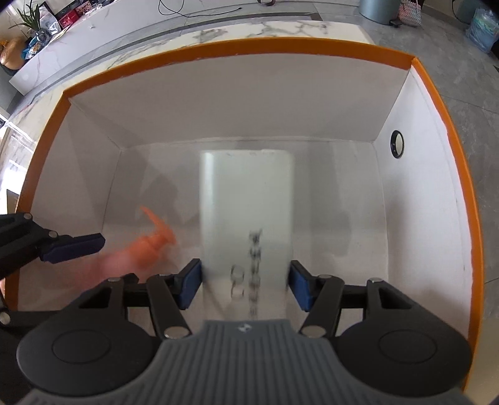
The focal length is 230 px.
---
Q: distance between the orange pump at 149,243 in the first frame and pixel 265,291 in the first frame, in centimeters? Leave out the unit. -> 11.4
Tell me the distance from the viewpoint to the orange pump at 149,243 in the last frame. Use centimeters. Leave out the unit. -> 18.4
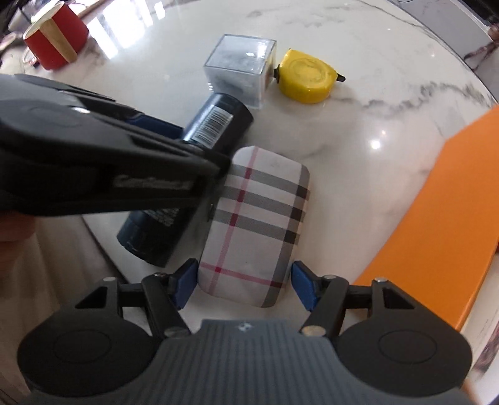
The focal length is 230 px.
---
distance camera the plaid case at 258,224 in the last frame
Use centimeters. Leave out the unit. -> 12.6
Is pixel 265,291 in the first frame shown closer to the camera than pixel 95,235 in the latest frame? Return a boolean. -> True
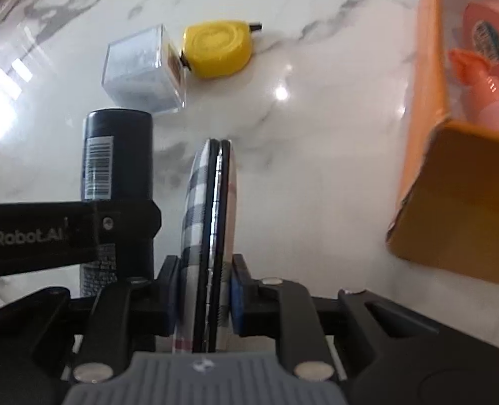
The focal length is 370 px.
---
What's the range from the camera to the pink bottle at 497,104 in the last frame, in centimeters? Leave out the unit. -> 17.4
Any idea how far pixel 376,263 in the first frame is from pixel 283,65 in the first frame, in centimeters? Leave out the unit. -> 17.9
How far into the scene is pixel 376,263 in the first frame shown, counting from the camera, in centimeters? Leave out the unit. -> 18.4
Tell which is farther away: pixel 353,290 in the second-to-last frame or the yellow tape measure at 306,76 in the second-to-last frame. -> yellow tape measure at 306,76 in the second-to-last frame
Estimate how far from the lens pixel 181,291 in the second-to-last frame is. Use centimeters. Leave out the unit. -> 9.9
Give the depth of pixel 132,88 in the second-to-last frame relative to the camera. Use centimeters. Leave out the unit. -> 19.4
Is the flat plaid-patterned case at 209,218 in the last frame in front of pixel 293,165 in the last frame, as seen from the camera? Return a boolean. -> True
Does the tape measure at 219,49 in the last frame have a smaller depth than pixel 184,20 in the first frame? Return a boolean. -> True
